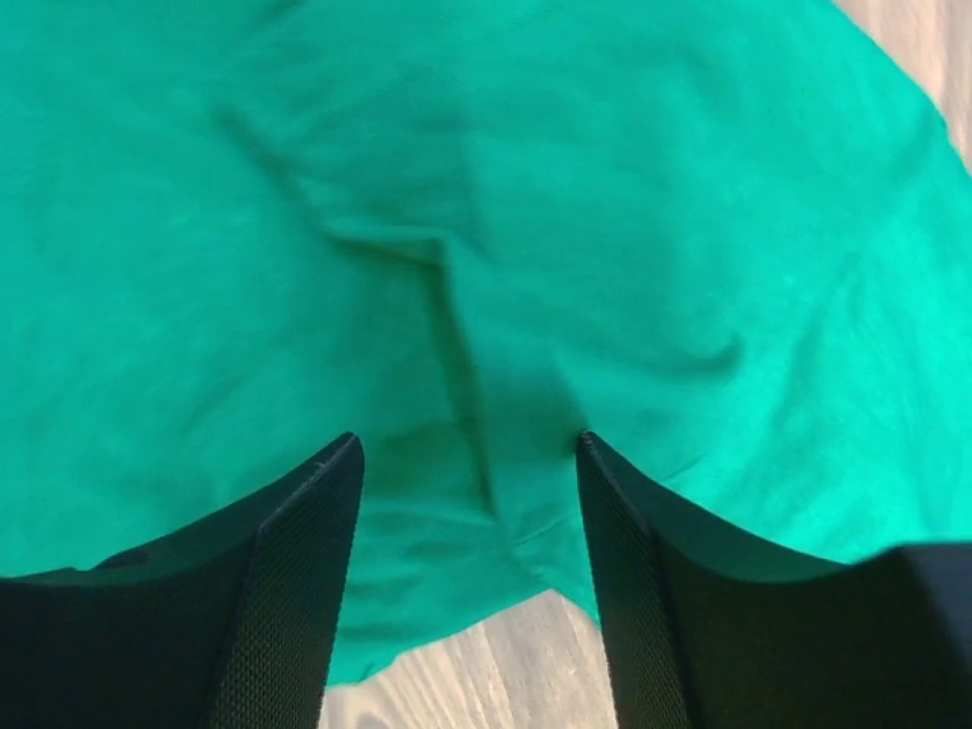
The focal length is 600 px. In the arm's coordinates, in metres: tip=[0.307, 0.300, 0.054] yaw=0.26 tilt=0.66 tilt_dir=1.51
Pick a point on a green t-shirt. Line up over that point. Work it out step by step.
Green t-shirt: pixel (463, 234)
Spot straight below the gripper: (444, 406)
Offset right in the picture: about 0.006 m
Offset up in the picture: about 0.051 m
Picture right, in the arm's axes = (cos(yaw), sin(yaw)) = (cos(0.26), sin(0.26)) = (0.966, 0.257)
Picture up, in the arm's axes = (-sin(yaw), cos(yaw)) = (-0.257, 0.966)
Move = offset right * picture right + offset up * picture up = 0.006 * (0.966, 0.257) + 0.051 * (-0.257, 0.966) = (-0.007, 0.051) m
New position = tip + move = (0.307, 0.300) + (-0.007, 0.051) = (0.300, 0.351) m
Distance to move = sqrt((-0.007)^2 + 0.051^2) = 0.051 m
Already lined up (within 0.02 m)? 0.051 >= 0.02, so no
